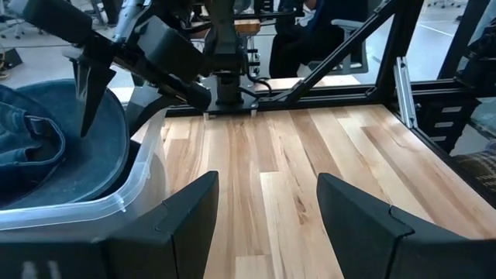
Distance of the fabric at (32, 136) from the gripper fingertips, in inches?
Around 11.5 inches.
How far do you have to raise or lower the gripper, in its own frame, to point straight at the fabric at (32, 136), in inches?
Down by 1.2 inches.
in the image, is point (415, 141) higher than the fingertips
Yes.
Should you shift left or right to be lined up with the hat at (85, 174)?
Left.
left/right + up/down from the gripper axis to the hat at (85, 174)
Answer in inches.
Left by 6.9 inches and down by 2.4 inches.
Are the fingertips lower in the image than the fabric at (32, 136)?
Yes.
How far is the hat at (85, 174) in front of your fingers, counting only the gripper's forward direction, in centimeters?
Around 12.7 centimeters.
